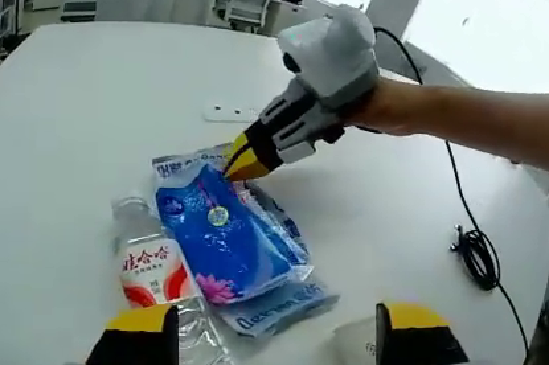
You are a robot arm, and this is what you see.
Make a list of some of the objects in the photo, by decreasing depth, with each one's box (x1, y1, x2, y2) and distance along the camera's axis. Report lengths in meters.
white power socket panel: [204, 103, 259, 123]; 0.428 m
light blue plastic packet: [213, 275, 340, 339]; 0.196 m
clear plastic water bottle: [112, 196, 196, 307]; 0.161 m

